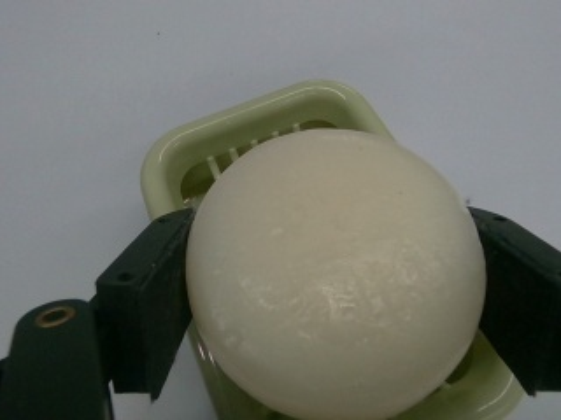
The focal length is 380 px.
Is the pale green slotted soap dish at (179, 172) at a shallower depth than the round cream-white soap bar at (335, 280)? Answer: no
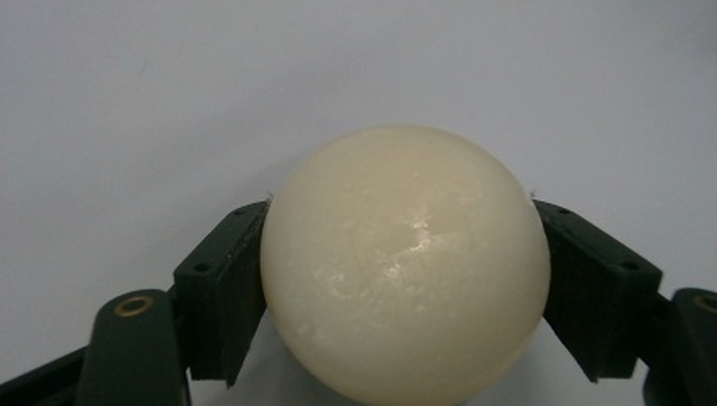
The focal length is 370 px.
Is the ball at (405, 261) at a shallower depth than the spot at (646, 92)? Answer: yes
